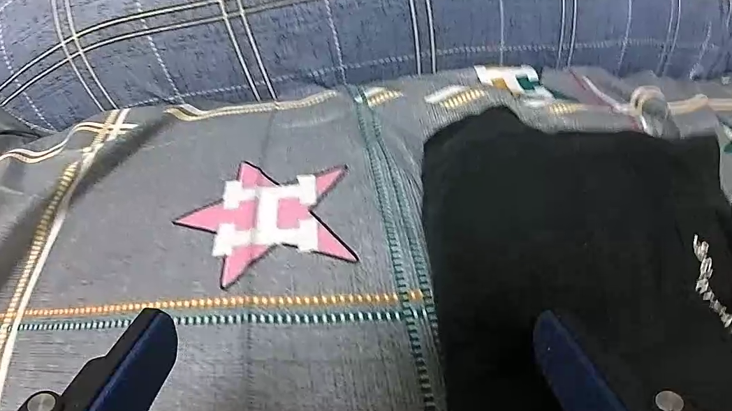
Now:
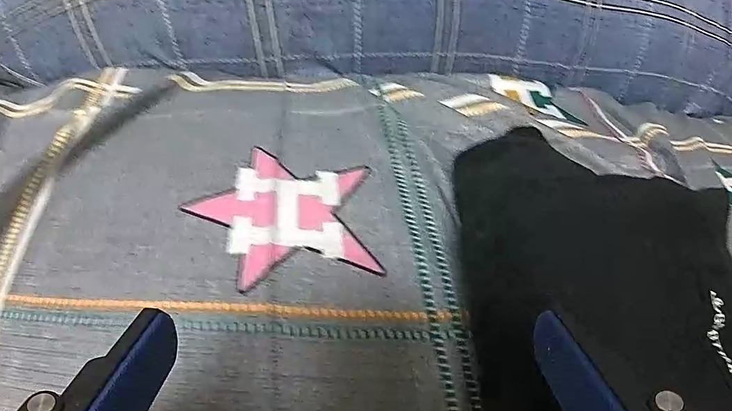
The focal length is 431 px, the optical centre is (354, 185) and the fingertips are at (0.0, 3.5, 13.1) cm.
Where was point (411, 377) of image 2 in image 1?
[381, 357]
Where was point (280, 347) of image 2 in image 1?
[255, 334]
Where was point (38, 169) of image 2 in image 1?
[51, 202]
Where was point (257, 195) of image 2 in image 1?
[241, 203]
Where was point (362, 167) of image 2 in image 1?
[339, 167]
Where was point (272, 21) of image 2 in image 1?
[254, 47]
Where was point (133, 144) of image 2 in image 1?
[134, 172]
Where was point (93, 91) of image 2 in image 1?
[100, 131]
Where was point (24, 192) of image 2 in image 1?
[40, 223]
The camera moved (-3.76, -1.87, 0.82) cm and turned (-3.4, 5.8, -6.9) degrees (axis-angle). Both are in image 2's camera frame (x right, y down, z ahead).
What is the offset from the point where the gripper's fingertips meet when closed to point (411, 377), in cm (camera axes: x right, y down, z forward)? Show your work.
Match in image 1: (381, 357)
Lens distortion: large, but it has little effect on this depth
With the camera's turn undone = (381, 357) rotated by (3.4, -5.8, 6.9) degrees = (318, 328)
Parallax in x = 318 - 411 = -93 px
Pixels from centre = 318 - 354 = -36 px
Depth = (focal length × move right - pixels from centre × move ahead) / parallax = (431 × (-3.76) - (-36) × 0.82) / (-93) = (-1620.56 - (-29.52)) / (-93) = -1591.04 / (-93) = 17.1 cm
Right of the camera ≈ 2.5 cm
Down from the camera ≈ 8.3 cm
Offset = (right, down, depth) - fingertips = (2.5, 8.3, 17.1) - (0.0, 3.5, 13.1) = (2.5, 4.8, 4.0) cm
Between the fingers? no
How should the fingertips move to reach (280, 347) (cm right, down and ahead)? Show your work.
Match in image 1: (255, 334)
Lens distortion: small
With the camera's turn undone = (255, 334) rotated by (3.4, -5.8, 6.9) degrees = (194, 294)
Parallax in x = 194 - 280 = -86 px
Pixels from centre = 194 - 354 = -160 px
Depth = (focal length × move right - pixels from centre × move ahead) / parallax = (431 × (-3.76) - (-160) × 0.82) / (-86) = (-1620.56 - (-131.2)) / (-86) = -1489.36 / (-86) = 17.3 cm
Right of the camera ≈ -3.1 cm
Down from the camera ≈ 6.9 cm
Offset = (right, down, depth) - fingertips = (-3.1, 6.9, 17.3) - (0.0, 3.5, 13.1) = (-3.1, 3.4, 4.2) cm
Between the fingers? no
